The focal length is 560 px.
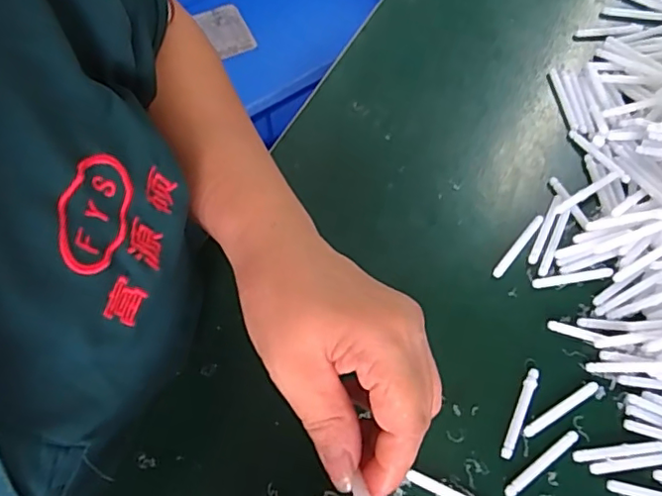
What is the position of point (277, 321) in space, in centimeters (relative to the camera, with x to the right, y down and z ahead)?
(-2.3, 3.2, 25.0)

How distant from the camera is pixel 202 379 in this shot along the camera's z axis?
363mm

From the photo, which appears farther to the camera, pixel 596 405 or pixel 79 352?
pixel 596 405

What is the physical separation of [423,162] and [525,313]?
134mm

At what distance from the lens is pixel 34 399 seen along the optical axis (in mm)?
212

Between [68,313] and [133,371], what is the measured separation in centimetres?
4.9

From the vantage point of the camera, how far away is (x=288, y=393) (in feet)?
0.831

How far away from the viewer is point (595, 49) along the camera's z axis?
46.0 cm

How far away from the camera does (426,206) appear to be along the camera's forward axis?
41.1 centimetres

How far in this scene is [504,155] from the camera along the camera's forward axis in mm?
422

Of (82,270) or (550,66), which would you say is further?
(550,66)

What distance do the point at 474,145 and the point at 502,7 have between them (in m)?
0.143

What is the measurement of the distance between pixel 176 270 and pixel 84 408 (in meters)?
0.072

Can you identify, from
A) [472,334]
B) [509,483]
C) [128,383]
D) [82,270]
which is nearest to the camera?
[82,270]

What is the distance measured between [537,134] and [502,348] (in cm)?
17.5

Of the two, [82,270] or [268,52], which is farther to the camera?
[268,52]

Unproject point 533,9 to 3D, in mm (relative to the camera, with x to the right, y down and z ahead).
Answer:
(177, -208, 480)

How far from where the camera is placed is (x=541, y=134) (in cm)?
43.3

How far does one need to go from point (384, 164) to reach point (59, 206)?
0.835 ft

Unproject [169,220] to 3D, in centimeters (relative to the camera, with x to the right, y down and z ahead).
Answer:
(-7.4, -1.3, 26.7)

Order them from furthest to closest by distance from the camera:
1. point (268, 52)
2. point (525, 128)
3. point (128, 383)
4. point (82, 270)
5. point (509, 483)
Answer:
1. point (268, 52)
2. point (525, 128)
3. point (509, 483)
4. point (128, 383)
5. point (82, 270)

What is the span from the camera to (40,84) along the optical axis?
0.681ft

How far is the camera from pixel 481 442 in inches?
13.77
